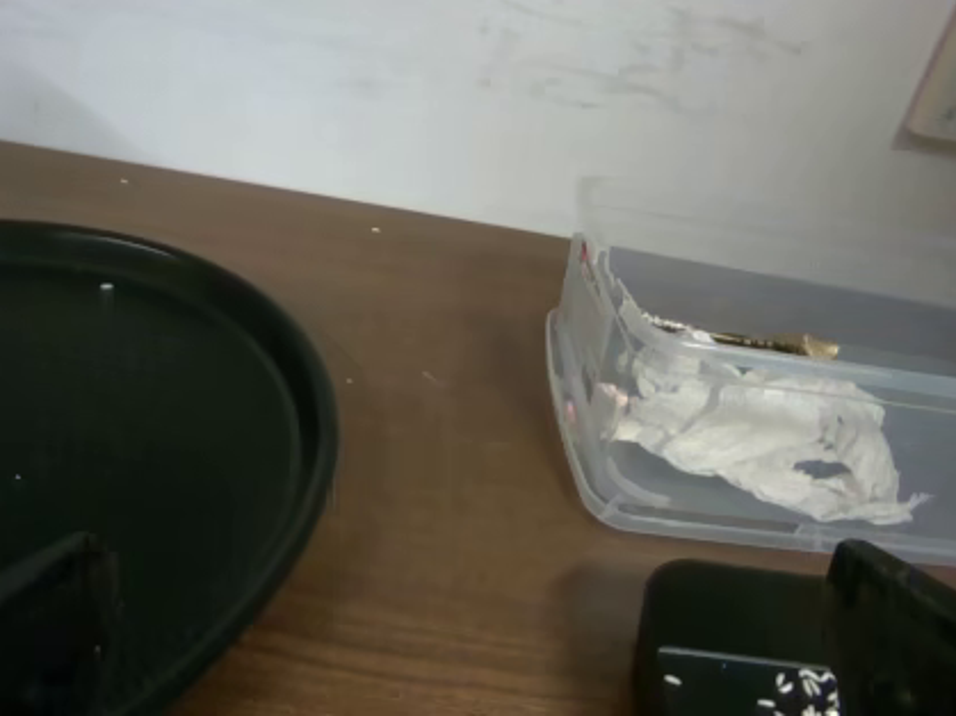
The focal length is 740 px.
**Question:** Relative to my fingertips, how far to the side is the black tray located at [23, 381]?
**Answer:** 21.7 cm left

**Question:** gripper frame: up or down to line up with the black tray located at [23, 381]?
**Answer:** down

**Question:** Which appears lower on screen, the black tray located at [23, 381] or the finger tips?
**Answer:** the finger tips

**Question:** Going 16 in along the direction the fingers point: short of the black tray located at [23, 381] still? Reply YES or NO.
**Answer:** NO

